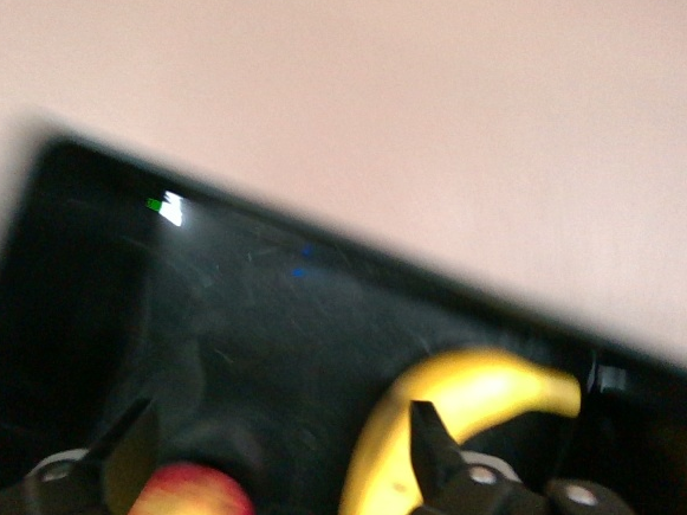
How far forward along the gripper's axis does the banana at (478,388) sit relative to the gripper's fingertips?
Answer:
0.071 m.
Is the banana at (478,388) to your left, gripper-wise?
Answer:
No.
